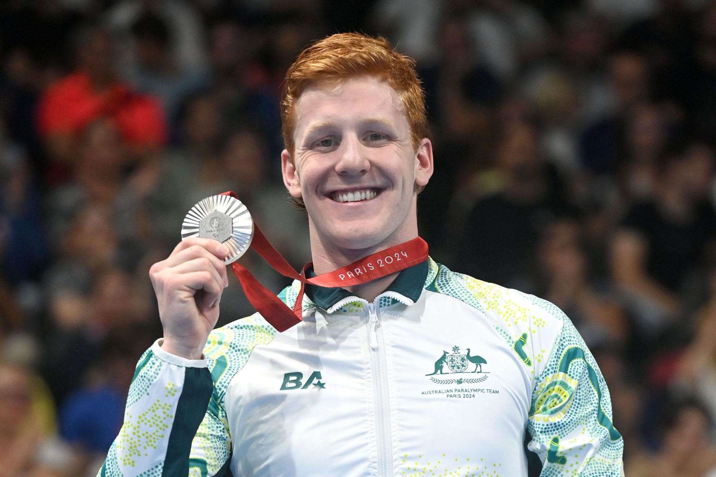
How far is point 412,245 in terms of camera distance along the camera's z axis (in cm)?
534

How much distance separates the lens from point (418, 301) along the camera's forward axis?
5.28 m

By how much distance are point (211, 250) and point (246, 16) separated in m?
11.1

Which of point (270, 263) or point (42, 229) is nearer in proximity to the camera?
point (270, 263)

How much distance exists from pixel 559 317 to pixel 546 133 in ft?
29.4

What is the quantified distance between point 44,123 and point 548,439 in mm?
9870

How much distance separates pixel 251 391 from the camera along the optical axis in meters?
5.03

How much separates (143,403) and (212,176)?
8748 millimetres

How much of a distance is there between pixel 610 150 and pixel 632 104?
17.1 inches

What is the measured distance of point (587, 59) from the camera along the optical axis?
584 inches

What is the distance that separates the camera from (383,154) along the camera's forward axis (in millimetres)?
5121

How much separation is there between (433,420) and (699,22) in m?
10.2

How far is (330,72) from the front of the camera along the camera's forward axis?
5.20 metres

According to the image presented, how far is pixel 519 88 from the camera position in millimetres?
14523

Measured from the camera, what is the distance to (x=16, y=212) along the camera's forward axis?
13211mm

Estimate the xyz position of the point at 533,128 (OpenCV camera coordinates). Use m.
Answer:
(1.23, -0.77, 12.94)

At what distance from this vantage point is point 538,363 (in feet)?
16.4

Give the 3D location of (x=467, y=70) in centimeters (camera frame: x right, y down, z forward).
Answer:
(85, -131, 1445)

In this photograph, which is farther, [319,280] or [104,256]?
[104,256]

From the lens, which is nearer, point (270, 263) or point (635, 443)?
point (270, 263)

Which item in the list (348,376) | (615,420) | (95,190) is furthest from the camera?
(95,190)

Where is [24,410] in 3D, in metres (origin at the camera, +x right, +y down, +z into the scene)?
(-2.02, 1.05, 11.22)

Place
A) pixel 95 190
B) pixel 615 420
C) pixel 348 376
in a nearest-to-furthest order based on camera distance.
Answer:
1. pixel 348 376
2. pixel 615 420
3. pixel 95 190
